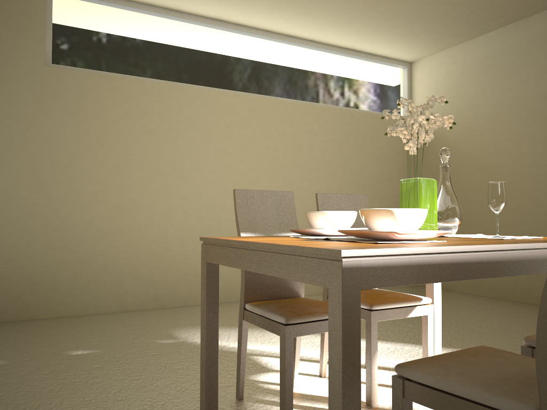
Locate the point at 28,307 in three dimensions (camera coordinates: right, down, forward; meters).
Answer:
(-2.08, 0.87, 4.03)

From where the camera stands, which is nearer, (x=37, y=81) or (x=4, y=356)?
(x=4, y=356)

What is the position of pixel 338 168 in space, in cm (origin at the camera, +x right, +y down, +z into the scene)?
(78, -44, 566)

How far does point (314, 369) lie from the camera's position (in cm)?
275

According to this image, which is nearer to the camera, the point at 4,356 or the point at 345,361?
the point at 345,361

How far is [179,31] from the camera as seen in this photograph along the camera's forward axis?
16.0ft

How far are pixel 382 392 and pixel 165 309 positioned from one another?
268 cm

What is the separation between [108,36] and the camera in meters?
4.52

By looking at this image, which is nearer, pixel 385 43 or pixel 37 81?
pixel 37 81

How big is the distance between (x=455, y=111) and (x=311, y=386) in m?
4.38

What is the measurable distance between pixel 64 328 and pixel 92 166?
1438 mm

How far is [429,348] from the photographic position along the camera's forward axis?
7.79 ft

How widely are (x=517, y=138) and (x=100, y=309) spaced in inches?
179

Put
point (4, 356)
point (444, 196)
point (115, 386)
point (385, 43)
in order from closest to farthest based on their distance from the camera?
1. point (444, 196)
2. point (115, 386)
3. point (4, 356)
4. point (385, 43)

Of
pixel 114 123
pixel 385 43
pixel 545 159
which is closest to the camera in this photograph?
pixel 114 123

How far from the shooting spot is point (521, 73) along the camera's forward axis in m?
5.02

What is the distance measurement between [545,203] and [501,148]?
2.58ft

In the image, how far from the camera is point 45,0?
4.16 m

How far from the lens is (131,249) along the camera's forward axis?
4457mm

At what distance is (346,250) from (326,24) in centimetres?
450

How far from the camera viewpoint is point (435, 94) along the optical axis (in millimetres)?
6040

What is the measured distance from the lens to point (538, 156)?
484cm

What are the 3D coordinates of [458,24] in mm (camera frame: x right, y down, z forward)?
(2014, -1962, 5154)
